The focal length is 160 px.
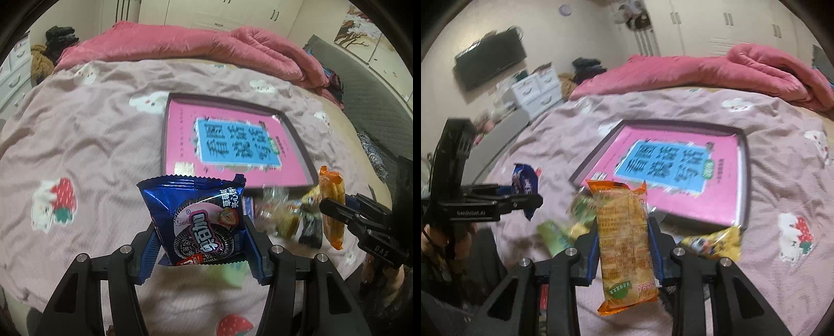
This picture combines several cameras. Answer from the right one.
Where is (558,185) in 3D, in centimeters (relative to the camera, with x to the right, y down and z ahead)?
(-14.5, 1.1, 31.8)

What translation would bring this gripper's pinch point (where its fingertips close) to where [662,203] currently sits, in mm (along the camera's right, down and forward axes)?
(55, -1, 107)

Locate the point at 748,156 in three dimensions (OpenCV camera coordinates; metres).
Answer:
(0.209, -0.042, 0.210)

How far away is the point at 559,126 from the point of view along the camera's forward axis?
21.10 inches

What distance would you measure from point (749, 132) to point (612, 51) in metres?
3.25

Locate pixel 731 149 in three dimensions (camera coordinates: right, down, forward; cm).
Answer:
(20.7, -6.1, 25.8)

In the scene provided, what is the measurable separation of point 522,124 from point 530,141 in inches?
36.34

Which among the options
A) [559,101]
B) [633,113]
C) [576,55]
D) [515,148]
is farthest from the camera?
[576,55]

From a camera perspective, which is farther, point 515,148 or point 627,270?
point 515,148

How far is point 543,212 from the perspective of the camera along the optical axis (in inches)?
11.00

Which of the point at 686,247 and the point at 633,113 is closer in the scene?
the point at 686,247

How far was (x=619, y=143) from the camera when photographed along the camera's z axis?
37.7 cm

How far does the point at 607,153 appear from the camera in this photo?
362 mm

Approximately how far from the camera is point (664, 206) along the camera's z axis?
0.761 feet

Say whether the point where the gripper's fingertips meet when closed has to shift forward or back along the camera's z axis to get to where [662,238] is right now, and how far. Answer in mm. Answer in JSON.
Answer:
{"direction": "back", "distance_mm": 40}

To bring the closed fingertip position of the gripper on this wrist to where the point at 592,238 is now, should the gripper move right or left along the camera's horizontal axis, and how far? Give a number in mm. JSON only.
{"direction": "left", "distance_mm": 22}

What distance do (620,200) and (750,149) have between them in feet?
0.97

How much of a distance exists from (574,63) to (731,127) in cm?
236.5

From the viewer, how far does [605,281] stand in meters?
0.08

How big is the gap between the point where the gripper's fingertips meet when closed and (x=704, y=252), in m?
0.10

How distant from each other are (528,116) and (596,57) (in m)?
1.84

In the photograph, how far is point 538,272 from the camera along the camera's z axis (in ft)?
0.21

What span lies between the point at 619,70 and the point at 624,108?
59.6 centimetres

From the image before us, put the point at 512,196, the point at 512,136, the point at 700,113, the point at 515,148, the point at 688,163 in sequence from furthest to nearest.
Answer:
the point at 512,136, the point at 515,148, the point at 700,113, the point at 688,163, the point at 512,196

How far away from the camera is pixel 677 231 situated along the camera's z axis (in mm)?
202

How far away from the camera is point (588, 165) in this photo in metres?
0.33
